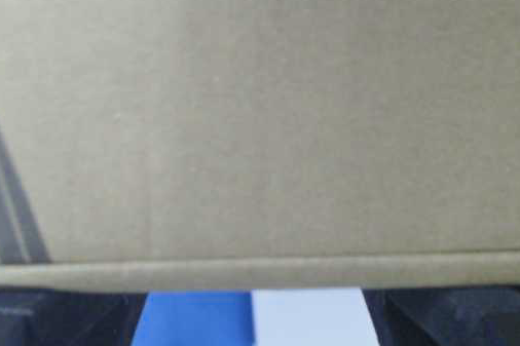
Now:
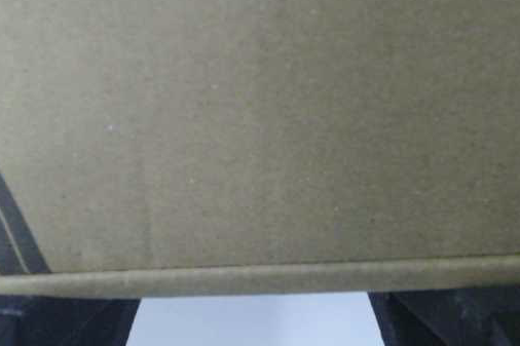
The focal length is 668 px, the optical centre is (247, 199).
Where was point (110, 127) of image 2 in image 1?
moved
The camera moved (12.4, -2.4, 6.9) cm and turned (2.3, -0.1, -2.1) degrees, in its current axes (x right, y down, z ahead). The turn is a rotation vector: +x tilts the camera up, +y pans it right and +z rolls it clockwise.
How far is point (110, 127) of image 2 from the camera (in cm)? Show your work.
In image 1: it moved, so can't triangulate
Depth by eye ≈ 9.1 cm
